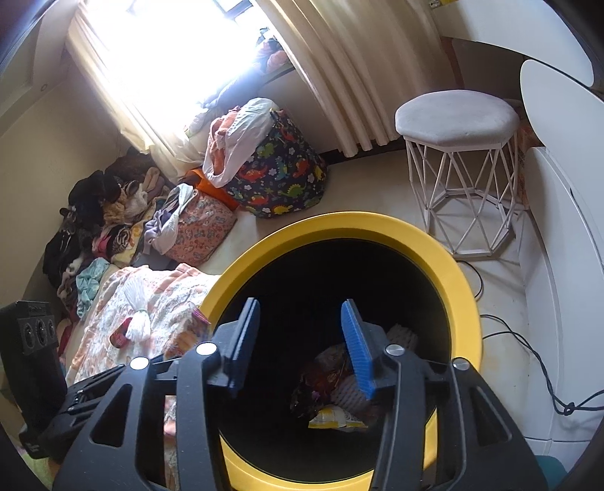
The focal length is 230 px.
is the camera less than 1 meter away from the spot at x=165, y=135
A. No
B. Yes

A. No

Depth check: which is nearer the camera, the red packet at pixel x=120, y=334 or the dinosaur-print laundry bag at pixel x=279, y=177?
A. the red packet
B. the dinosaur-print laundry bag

A. the red packet

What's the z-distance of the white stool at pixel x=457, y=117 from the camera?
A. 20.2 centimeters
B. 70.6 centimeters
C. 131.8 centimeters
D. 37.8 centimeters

D. 37.8 centimeters

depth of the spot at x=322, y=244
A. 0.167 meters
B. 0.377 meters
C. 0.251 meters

C. 0.251 meters

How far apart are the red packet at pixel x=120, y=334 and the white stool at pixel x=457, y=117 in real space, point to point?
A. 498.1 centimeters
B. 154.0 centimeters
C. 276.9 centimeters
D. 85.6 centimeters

D. 85.6 centimeters

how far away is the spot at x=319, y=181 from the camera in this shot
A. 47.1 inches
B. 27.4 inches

A. 47.1 inches

